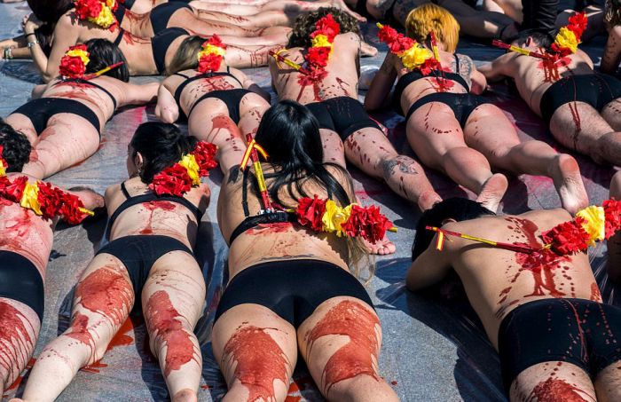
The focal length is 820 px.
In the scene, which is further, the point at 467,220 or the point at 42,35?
the point at 42,35

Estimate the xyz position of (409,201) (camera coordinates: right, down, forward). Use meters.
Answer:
(0.57, 0.01, 4.75)

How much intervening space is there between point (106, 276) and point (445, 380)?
149cm

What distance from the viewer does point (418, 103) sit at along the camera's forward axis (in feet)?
16.8

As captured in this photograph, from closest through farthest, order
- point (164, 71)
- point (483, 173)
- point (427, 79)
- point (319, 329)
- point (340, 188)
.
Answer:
point (319, 329) < point (340, 188) < point (483, 173) < point (427, 79) < point (164, 71)

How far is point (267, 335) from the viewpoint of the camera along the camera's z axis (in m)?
3.05

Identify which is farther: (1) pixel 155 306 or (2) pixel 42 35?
(2) pixel 42 35

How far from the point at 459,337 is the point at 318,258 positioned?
28.8 inches

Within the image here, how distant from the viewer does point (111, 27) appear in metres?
6.21

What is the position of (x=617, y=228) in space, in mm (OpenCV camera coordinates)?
(1308, 117, 3518)

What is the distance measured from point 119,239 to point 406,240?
1521 mm

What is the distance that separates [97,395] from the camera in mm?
3186

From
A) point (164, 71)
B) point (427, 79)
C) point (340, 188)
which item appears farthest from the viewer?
point (164, 71)

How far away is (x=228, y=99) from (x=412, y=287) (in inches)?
83.5

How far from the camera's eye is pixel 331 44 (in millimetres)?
5523

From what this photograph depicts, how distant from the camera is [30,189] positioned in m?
3.88

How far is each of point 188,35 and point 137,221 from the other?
2.74m

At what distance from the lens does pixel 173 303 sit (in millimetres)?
3412

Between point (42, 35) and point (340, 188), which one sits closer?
point (340, 188)

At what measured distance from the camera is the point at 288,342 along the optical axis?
10.2 ft

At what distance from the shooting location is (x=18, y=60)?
6.95 m

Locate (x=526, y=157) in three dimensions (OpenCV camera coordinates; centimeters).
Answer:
(118, -24, 451)

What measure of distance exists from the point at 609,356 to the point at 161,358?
165 cm
